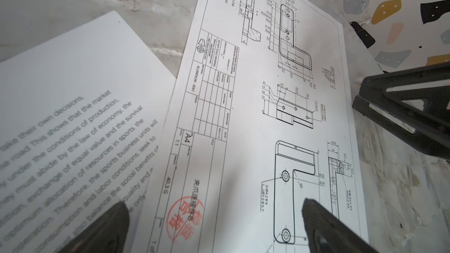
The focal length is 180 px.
For the drawing sheet at (266, 81), what's the left/right correction for the gripper?
a. 0.051 m right b. 0.051 m left
a
How big is the gap between the gripper tips and the text sheet at (60, 108)?
a. 0.099 m b. 0.050 m
a
How far does the hand have to reach forward to get level with the drawing sheet at (266, 81)?
a. 0.063 m b. 0.100 m c. 0.039 m d. 0.025 m
b
For the gripper to line up with the drawing sheet at (266, 81), what vertical move in the gripper's frame is needed?
a. 0.035 m up b. 0.035 m down
a
